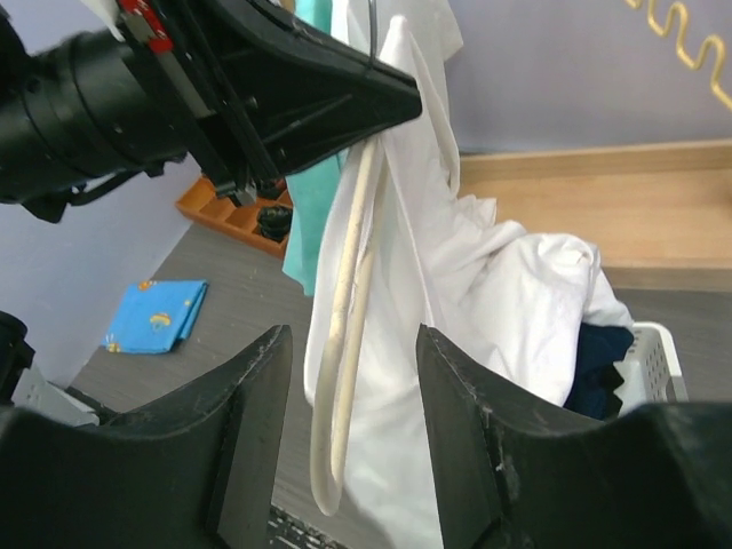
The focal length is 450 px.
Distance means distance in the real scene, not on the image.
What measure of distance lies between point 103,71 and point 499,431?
19.9 centimetres

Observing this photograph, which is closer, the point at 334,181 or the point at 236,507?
the point at 236,507

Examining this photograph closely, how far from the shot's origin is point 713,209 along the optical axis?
2.134ft

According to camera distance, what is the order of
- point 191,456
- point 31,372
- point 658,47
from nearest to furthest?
point 191,456, point 31,372, point 658,47

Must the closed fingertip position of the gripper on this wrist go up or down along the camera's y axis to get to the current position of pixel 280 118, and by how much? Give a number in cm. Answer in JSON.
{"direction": "up", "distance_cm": 9.2}

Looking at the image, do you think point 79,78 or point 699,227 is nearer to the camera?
point 79,78

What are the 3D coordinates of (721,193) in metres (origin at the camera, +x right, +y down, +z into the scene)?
(0.537, -0.128, 0.661)

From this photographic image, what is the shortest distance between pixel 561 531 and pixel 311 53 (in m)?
0.19

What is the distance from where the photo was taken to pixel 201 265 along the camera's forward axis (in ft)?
3.04

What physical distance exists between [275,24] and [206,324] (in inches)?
28.12

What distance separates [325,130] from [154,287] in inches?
31.53

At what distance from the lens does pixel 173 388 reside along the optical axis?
0.77 m

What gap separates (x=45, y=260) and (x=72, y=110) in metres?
0.79

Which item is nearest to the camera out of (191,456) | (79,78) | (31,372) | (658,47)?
(191,456)

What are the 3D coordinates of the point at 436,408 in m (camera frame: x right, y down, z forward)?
(0.019, 0.032, 0.112)

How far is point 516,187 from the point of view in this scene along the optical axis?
78.5 cm

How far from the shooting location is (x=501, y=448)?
0.200ft

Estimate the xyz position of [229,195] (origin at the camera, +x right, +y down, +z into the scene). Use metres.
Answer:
(-0.060, -0.039, 0.206)

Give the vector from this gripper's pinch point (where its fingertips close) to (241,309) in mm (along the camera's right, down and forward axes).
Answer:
(-214, 37, 675)

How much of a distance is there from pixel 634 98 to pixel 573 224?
211 millimetres

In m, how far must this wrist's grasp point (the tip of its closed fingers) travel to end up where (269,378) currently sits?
0.04

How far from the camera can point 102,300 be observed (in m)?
0.93

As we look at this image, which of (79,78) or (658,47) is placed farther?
(658,47)

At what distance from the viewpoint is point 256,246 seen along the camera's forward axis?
0.89 m

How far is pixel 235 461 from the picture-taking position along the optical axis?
0.08 metres

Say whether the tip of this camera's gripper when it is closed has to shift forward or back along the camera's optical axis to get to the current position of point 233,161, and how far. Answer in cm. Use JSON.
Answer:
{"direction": "forward", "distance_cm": 5.7}

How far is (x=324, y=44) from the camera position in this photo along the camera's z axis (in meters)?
0.20
